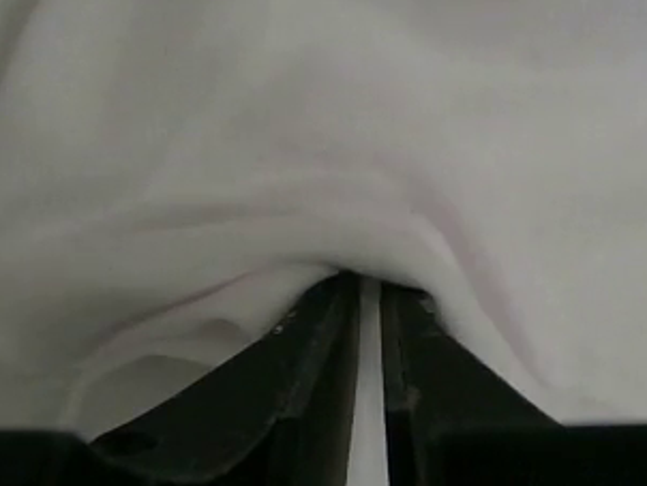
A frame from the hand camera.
How much distance separates the camera from the point at column 463, row 380 (cm)? 9.3 cm
Give me the range from the camera to the point at column 534, row 322. Give it in cm. 17.6 cm
camera to the point at column 1, row 277 distance pls
Give it in cm. 13.3 cm
Quick one: depth of the point at column 455, row 1 (cm)? 15.5 cm
